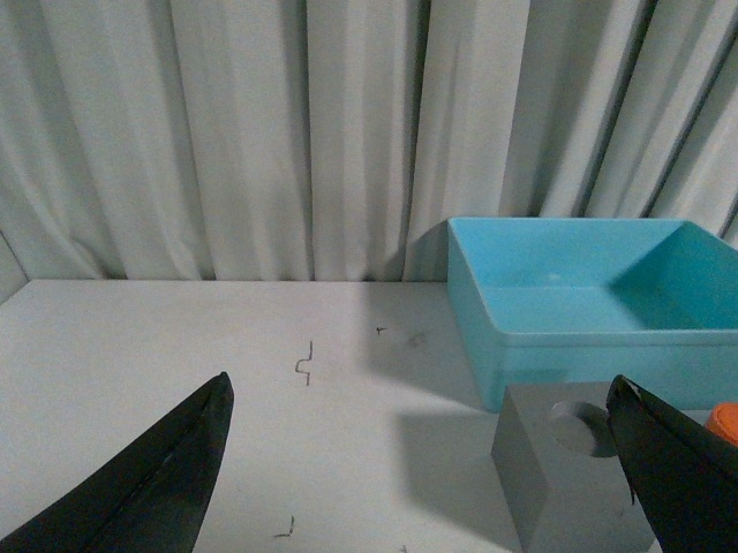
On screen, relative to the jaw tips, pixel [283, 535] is lower.
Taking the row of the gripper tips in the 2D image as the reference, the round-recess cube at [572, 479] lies below it.
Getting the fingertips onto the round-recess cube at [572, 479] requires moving 11.8 centimeters right, 17.8 centimeters down and 10.7 centimeters forward.
